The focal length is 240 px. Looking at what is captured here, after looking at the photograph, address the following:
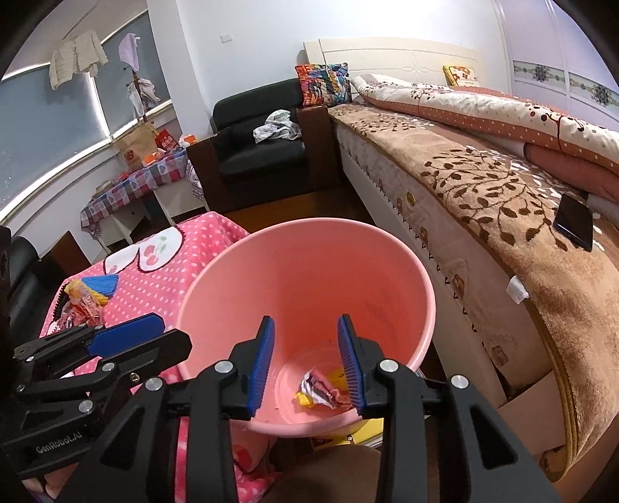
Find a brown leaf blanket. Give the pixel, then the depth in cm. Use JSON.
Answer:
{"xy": [484, 194], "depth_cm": 28.2}

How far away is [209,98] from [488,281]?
223.0 cm

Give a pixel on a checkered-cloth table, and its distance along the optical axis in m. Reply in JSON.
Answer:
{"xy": [135, 186], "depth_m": 1.334}

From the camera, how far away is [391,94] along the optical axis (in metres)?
0.903

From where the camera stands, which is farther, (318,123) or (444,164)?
(318,123)

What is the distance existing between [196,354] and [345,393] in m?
0.200

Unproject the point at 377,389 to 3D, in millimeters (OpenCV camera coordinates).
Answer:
(23, 43, 69)

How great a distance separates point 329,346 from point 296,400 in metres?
0.098

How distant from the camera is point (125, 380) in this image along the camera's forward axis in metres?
0.072

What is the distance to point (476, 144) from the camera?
414 millimetres

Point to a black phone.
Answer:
(575, 226)

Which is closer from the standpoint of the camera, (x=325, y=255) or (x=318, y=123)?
(x=325, y=255)

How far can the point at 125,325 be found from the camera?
0.385 ft

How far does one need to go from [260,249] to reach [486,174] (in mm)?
395

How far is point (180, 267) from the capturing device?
12.01 inches

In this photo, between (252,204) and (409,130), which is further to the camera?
(252,204)

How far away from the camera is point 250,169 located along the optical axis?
1328mm

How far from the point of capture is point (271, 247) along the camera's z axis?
27.7 cm

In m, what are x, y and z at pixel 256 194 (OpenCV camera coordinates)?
(-0.328, -0.437, 1.456)

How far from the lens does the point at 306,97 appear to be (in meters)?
1.404
